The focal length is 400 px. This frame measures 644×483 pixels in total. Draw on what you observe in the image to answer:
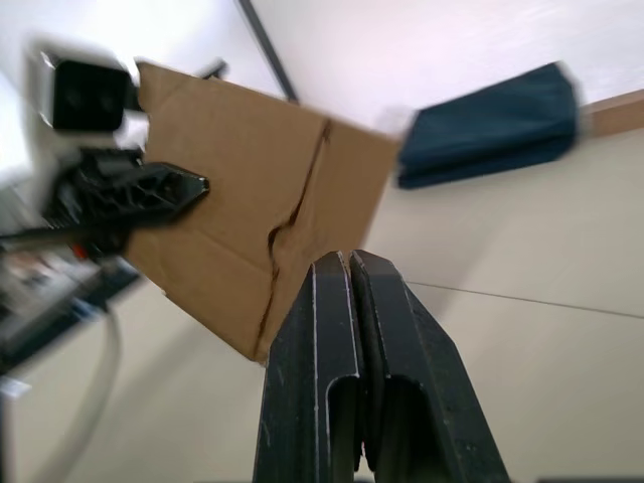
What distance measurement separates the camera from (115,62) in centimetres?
20.3

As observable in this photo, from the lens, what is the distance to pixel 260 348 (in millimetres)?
158

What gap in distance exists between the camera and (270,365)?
0.063 meters

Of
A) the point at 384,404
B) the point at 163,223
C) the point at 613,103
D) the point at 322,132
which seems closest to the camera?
the point at 384,404

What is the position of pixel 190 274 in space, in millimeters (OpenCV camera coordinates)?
(-57, 16, 175)

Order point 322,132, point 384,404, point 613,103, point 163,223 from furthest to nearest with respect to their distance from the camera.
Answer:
1. point 613,103
2. point 163,223
3. point 322,132
4. point 384,404

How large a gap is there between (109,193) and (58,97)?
52mm

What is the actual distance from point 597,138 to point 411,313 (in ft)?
1.611

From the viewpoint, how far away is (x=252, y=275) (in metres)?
0.157

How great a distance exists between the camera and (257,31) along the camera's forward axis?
106.3 centimetres

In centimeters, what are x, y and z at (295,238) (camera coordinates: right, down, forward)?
(-0.9, 0.1, 14.6)

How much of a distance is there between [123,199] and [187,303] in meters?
0.059

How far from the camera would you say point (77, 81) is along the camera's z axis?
0.619 ft

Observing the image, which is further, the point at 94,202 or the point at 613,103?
the point at 613,103

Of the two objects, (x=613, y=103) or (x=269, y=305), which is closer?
(x=269, y=305)

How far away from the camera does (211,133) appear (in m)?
0.168

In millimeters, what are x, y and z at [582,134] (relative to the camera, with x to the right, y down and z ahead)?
(303, -118, 450)

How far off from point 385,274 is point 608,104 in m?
0.492

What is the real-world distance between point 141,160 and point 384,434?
191 millimetres

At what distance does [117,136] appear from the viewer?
21.5 cm

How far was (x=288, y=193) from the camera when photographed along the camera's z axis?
145mm

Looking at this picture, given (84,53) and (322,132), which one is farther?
(84,53)

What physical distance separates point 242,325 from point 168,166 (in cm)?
7.9
